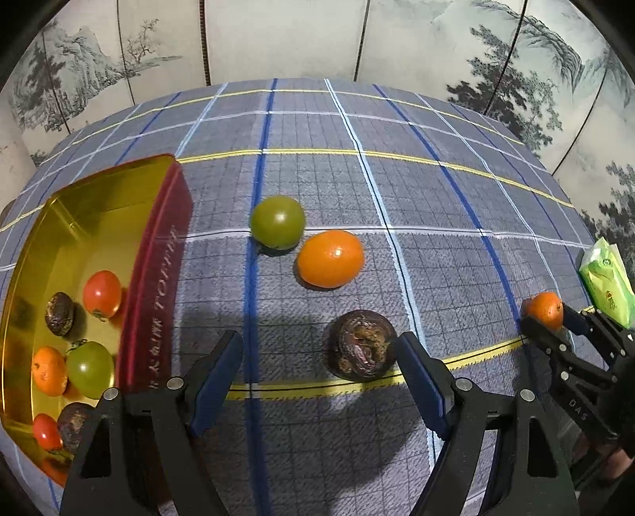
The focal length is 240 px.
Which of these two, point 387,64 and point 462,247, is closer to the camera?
point 462,247

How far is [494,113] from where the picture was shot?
57.6 centimetres

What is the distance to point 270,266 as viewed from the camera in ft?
0.524

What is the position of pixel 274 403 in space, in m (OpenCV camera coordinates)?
(-0.023, 0.073, 0.116)

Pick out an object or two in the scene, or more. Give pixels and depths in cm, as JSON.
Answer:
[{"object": "green fruit", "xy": [278, 222], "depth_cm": 14.2}, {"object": "dark wrinkled fruit", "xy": [363, 345], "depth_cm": 11.5}]

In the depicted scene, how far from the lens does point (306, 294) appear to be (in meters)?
0.152

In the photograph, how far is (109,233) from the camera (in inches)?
6.36

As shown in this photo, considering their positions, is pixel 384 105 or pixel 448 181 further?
pixel 384 105

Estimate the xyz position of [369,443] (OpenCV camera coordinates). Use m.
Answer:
(0.029, 0.097, 0.107)

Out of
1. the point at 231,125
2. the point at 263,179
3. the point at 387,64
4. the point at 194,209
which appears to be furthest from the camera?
the point at 387,64

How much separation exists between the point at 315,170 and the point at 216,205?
96 mm

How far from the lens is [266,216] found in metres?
0.142

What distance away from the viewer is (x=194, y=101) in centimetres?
31.4

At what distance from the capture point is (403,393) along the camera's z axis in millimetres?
123

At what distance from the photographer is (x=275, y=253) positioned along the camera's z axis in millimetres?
165

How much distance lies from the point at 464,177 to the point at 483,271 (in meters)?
0.141

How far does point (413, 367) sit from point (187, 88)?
99.0cm

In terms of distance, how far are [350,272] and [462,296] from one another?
0.095 meters
